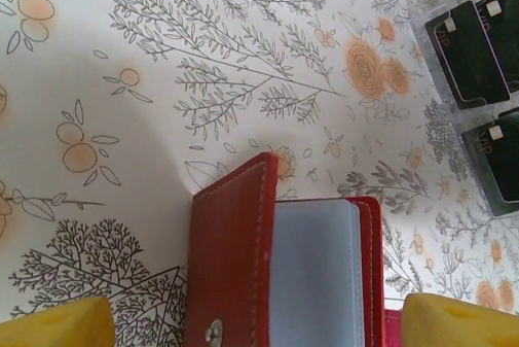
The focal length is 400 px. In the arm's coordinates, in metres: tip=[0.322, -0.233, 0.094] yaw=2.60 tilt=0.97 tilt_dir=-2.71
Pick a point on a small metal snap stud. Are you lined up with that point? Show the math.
Small metal snap stud: pixel (214, 334)
Where the gripper would land if it went straight down: (126, 305)
Error right in the picture ≈ 0.015 m
Error up in the picture ≈ -0.008 m
Picture right, in the arm's axes = (cos(yaw), sin(yaw)) = (cos(2.60), sin(2.60)) = (-0.857, 0.516)
Picture up, in the arm's axes = (-sin(yaw), cos(yaw)) = (-0.516, -0.857)
Move = error right × picture right + error up × picture up = 0.015 × (-0.857, 0.516) + (-0.008) × (-0.516, -0.857) = (-0.009, 0.015) m
Goal = tip + move = (0.322, -0.233) + (-0.009, 0.015) = (0.313, -0.218) m
Distance to move = √((-0.009)² + 0.015²) = 0.017 m
Lined up (within 0.02 m)? 0.017 < 0.02, so yes
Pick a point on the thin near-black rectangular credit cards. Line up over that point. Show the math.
Thin near-black rectangular credit cards: pixel (468, 54)
Where the gripper would land if it went straight down: (126, 305)
Error right in the picture ≈ 0.260 m
Error up in the picture ≈ 0.190 m
Picture right, in the arm's axes = (cos(yaw), sin(yaw)) = (cos(2.60), sin(2.60)) = (-0.857, 0.516)
Picture up, in the arm's axes = (-sin(yaw), cos(yaw)) = (-0.516, -0.857)
Move = error right × picture right + error up × picture up = 0.260 × (-0.857, 0.516) + 0.190 × (-0.516, -0.857) = (-0.321, -0.029) m
Goal = tip + move = (0.322, -0.233) + (-0.321, -0.029) = (0.001, -0.262) m
Distance to move = √((-0.321)² + (-0.029)²) = 0.322 m
Already lined up (within 0.02 m)? 0.322 ≥ 0.02, so no
